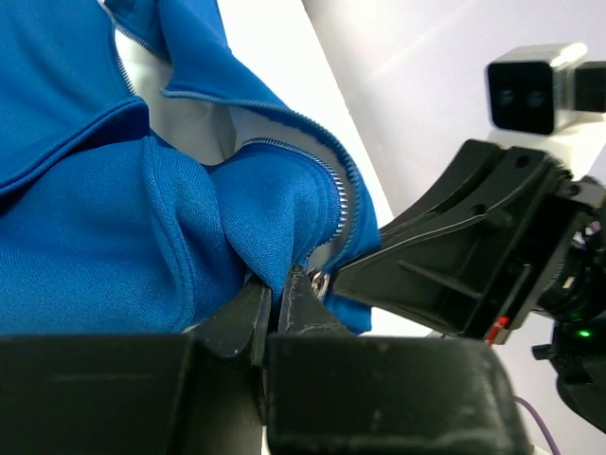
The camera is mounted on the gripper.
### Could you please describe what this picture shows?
A blue zip-up garment lies on a white surface, with black robotic gripper parts at the bottom of the view and another black robotic gripper on the right holding its edge.

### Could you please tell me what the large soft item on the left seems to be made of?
Fabric

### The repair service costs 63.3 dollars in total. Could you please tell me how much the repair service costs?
63.3 dollars

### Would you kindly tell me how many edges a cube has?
12 edges

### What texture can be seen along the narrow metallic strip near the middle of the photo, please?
A row of small, regular teeth

### the depth at the silver zipper at pixel (341, 204)? Round it.
15 centimetres

